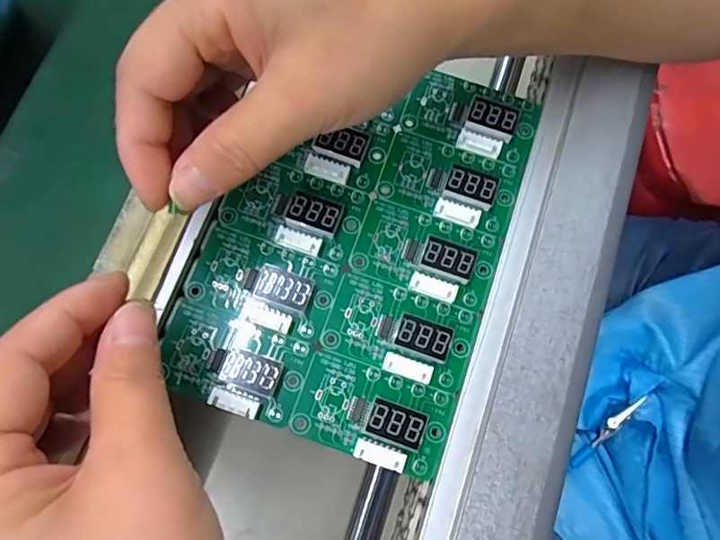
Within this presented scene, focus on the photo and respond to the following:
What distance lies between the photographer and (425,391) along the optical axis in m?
0.223

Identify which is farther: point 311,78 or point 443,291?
point 443,291

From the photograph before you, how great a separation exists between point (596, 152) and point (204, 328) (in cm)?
19.2

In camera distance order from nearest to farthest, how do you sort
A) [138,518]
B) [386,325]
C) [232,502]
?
1. [138,518]
2. [386,325]
3. [232,502]

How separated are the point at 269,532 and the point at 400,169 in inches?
8.63

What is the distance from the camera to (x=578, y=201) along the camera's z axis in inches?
9.30

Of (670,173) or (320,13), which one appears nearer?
(320,13)

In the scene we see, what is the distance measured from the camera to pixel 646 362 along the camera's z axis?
0.343m

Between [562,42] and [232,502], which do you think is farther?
[232,502]

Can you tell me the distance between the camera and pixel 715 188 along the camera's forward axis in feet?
1.888

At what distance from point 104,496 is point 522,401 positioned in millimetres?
152

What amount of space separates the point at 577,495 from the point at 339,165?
276mm

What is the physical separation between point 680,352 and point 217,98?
305 mm

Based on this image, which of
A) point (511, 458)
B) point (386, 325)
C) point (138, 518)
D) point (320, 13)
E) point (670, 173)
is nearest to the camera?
point (138, 518)

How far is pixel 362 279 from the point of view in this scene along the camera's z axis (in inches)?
9.25

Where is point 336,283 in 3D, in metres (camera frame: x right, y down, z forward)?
(-0.010, 0.006, 0.234)

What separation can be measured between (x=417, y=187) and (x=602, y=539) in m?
0.269

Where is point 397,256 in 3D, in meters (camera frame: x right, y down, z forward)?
(0.017, -0.006, 0.238)

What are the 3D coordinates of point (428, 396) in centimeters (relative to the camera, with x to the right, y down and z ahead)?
(2.9, 5.3, 22.3)

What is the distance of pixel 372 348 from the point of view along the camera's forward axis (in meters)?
0.227

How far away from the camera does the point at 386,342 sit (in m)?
0.228

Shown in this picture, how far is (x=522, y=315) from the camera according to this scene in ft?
0.728

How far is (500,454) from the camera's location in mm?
207
